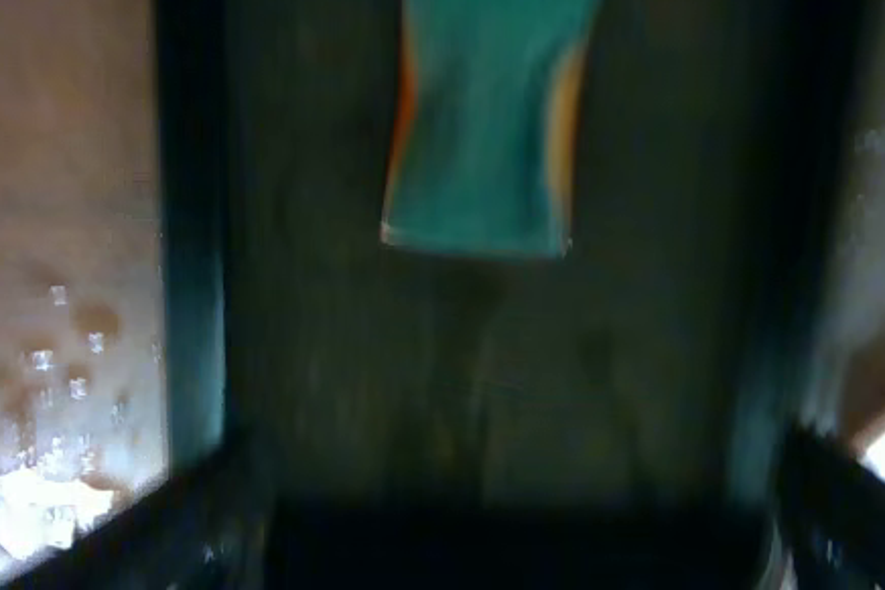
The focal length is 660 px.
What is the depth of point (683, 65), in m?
0.23
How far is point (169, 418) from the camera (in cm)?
24.2
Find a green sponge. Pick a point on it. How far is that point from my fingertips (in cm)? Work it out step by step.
Where the fingertips would meet: at (521, 459), depth ≈ 9.5 cm
Green sponge: at (486, 86), depth ≈ 20.9 cm
Forward = object depth - fingertip depth = 20.9 - 9.5 = 11.4 cm
Right of the fingertips ≈ -1.2 cm
Down from the fingertips ≈ -7.8 cm
Total distance = √(forward² + right² + down²) = √(11.4² + (-1.2)² + (-7.8)²) = 13.9 cm
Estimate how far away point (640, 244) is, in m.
0.24
